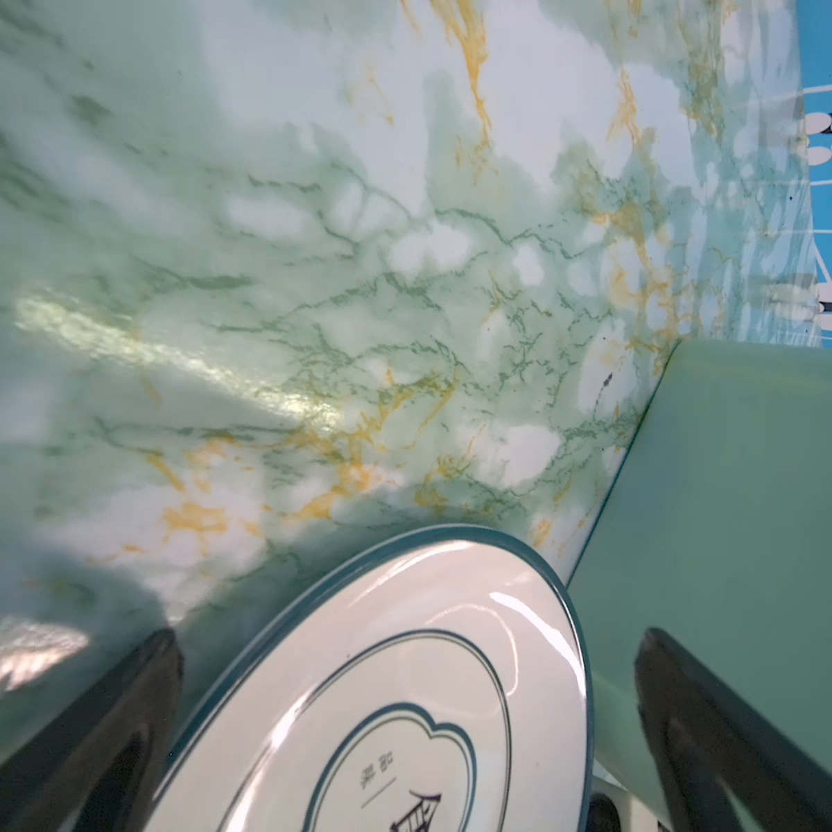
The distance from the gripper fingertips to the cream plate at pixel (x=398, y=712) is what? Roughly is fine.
0.06 metres
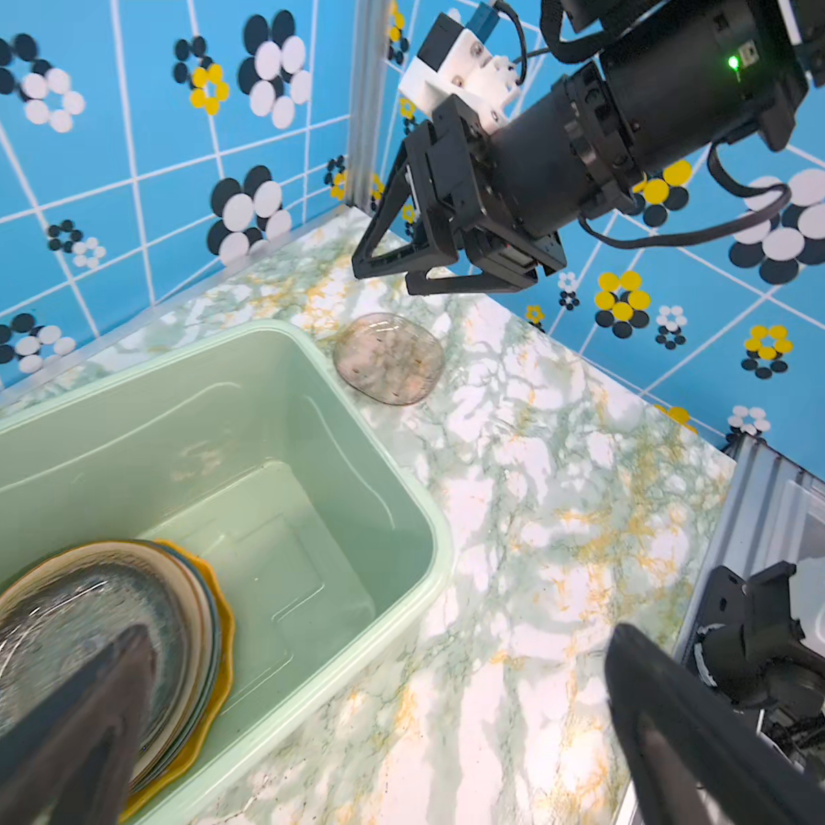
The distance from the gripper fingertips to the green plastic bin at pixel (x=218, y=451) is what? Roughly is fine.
0.40 metres
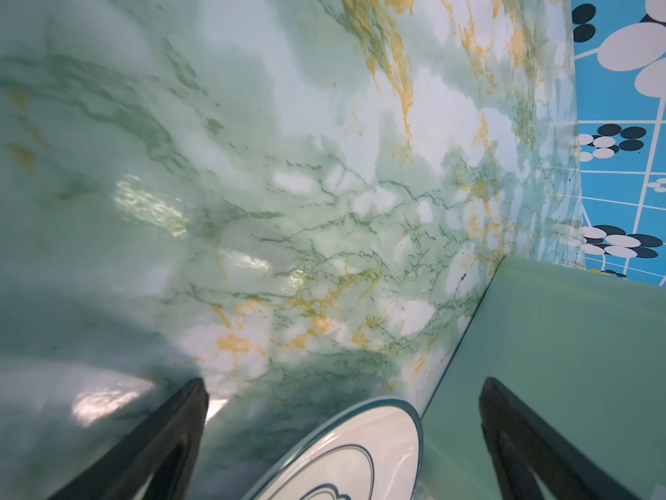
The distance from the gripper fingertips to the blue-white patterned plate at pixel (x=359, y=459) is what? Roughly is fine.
0.11 metres
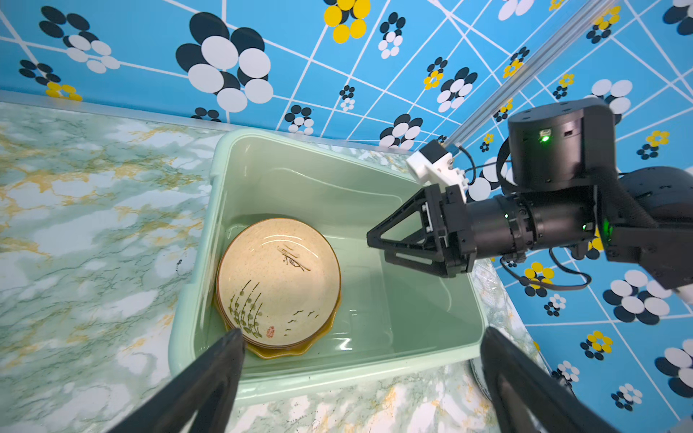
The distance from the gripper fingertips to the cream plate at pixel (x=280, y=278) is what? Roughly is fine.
0.32 metres
